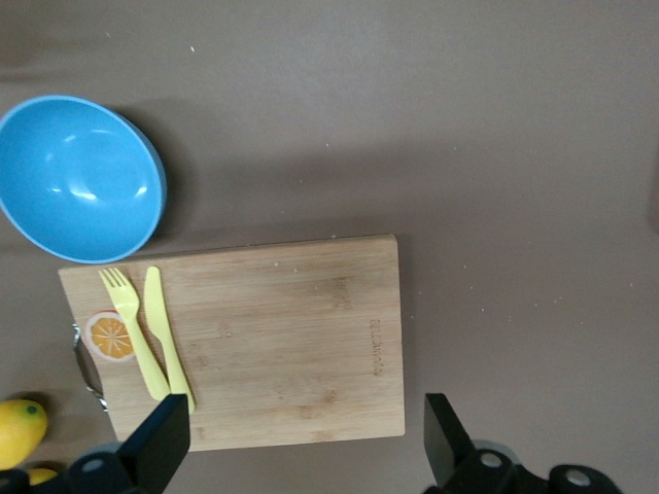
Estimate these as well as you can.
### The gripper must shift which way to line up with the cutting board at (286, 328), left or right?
It's left for the cutting board at (286, 328).

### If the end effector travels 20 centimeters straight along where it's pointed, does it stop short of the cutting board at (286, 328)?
yes

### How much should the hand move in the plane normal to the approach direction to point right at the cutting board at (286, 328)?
It's 3.7 centimeters to the left and 3.8 centimeters down.

